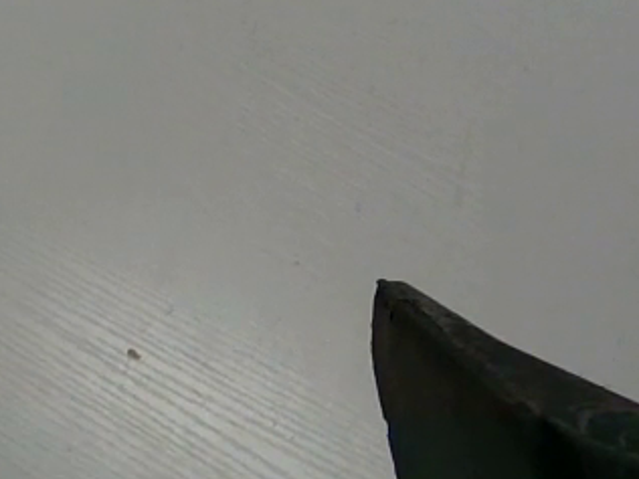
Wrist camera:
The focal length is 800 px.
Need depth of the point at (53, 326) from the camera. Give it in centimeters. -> 37.4 centimeters
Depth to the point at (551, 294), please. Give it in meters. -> 0.481 meters
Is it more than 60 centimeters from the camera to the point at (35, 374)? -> no
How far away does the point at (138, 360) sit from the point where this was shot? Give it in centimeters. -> 38.3 centimeters
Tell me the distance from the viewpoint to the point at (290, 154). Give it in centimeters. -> 45.4 centimeters
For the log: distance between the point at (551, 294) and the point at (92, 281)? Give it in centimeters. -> 26.0 centimeters
